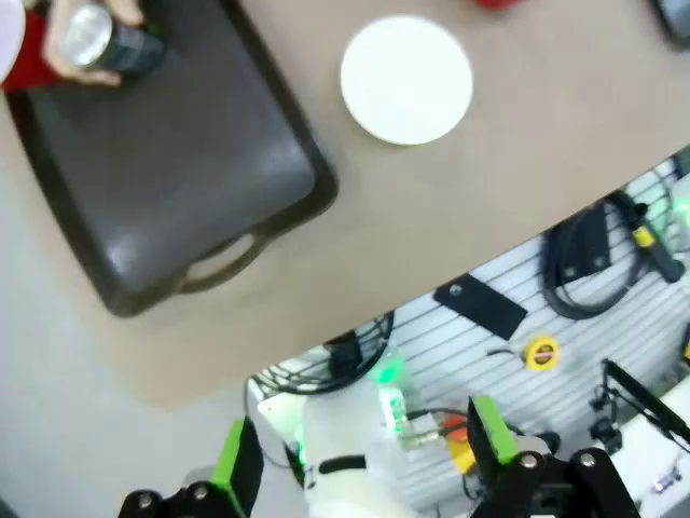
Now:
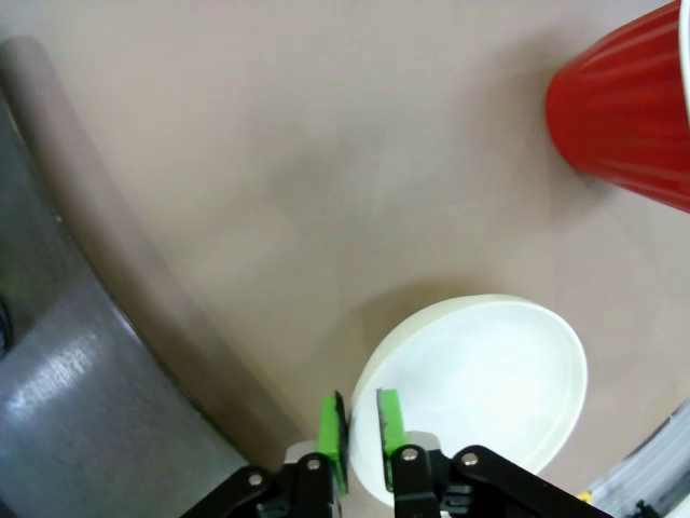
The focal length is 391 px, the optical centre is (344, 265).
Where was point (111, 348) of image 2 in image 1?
[231, 56]
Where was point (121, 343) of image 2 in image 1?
[237, 53]
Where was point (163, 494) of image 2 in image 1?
[227, 162]
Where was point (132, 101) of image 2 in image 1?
out of view
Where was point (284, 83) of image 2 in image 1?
out of view
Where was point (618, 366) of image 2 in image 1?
[527, 126]
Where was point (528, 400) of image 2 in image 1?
[447, 83]
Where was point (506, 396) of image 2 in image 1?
[434, 79]
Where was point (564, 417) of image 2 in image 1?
[468, 91]
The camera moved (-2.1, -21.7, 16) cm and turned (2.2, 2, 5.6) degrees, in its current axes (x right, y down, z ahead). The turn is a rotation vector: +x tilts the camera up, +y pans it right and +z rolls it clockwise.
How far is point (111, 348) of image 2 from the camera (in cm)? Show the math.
Match in image 1: (231, 56)
Lens distortion: too large to triangulate
Depth by eye ≈ 17.1 cm
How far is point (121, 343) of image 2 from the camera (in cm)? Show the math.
Match in image 1: (237, 53)
Lens distortion: too large to triangulate
Depth by eye ≈ 17.1 cm
